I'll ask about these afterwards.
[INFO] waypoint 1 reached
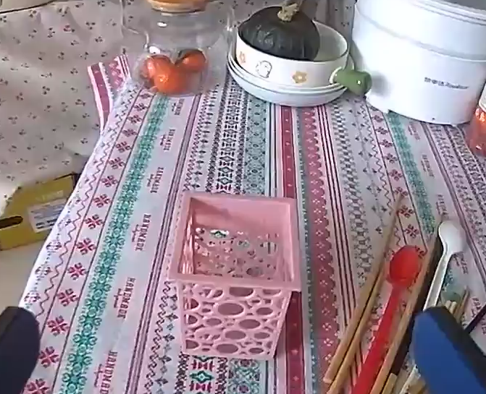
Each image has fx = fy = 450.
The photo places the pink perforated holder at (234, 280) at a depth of 25 centimetres.
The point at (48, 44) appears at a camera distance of 61 centimetres.
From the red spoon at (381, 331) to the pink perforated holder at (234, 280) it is 15 centimetres.
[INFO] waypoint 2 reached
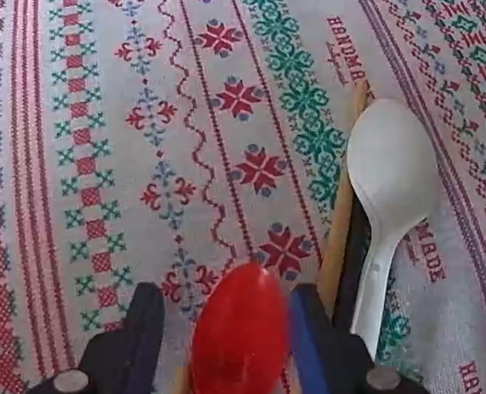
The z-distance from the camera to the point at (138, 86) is 15 centimetres.
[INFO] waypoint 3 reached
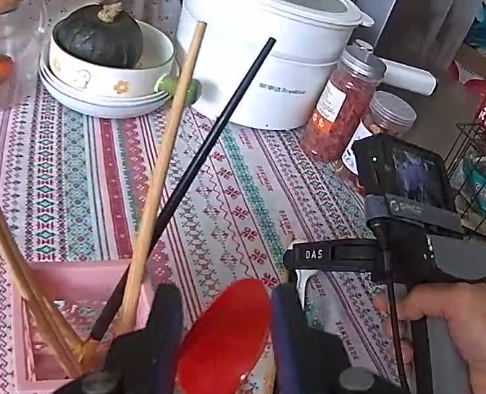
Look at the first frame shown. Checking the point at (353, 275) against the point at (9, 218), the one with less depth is the point at (353, 275).
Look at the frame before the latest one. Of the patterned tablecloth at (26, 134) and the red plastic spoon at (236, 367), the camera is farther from the patterned tablecloth.
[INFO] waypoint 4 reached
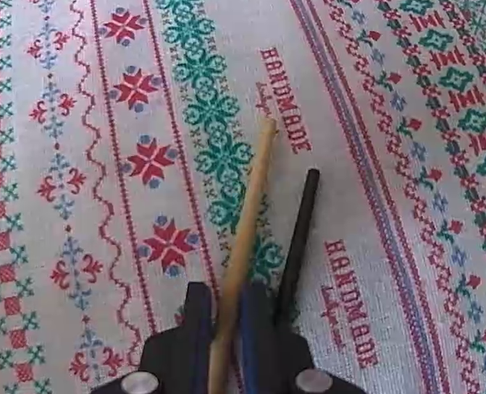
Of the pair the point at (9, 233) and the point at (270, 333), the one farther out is the point at (9, 233).
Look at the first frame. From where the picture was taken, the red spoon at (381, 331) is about 33 centimetres away.
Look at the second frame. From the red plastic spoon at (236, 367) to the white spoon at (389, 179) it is 7 centimetres.
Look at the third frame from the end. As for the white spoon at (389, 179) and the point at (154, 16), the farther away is the point at (154, 16).
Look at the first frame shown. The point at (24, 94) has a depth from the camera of 64 centimetres.
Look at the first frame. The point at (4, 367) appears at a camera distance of 8 centimetres.
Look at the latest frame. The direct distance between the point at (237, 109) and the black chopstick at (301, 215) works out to 4 centimetres.
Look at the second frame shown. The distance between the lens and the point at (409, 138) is 15 centimetres.
